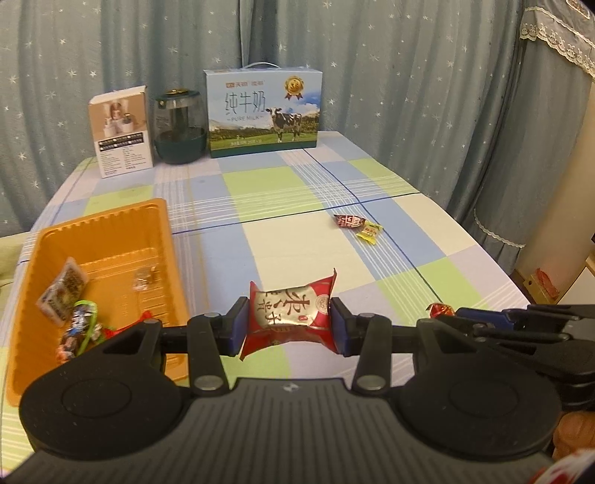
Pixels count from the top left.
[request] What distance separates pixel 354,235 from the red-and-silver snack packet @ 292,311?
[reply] My estimate is 31.1 centimeters.
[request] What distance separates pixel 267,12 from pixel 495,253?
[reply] My estimate is 147.3 centimeters.
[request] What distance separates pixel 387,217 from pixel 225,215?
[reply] My estimate is 28.3 centimeters.
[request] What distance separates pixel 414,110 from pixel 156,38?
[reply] My estimate is 102.0 centimeters.
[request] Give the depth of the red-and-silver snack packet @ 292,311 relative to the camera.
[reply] I'd estimate 14.2 centimeters.
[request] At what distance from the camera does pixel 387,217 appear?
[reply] 47.9 centimeters from the camera.
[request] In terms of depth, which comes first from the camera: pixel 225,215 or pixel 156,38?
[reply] pixel 225,215
